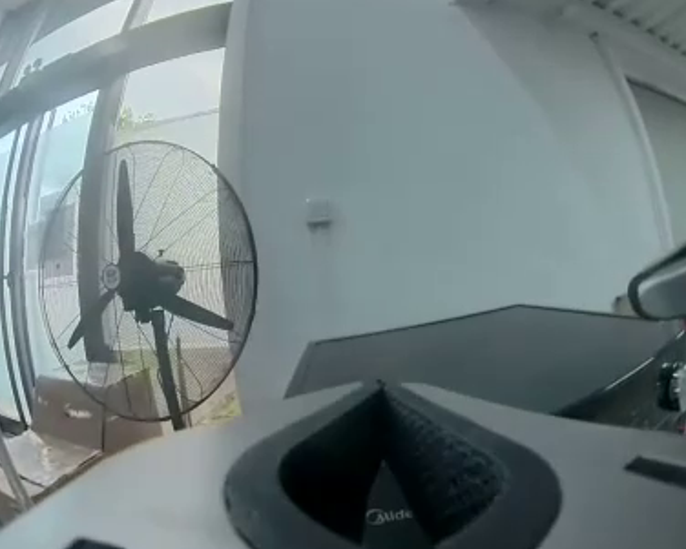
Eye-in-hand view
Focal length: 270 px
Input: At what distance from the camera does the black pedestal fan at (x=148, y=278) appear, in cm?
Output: 72.2 centimeters
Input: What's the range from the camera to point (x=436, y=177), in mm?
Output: 1011 millimeters
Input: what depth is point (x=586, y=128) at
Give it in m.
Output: 1.014 meters
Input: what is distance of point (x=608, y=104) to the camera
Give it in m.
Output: 1.012 meters
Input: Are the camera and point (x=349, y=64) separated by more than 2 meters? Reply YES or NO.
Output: NO
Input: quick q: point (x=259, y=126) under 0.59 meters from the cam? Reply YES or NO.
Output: NO
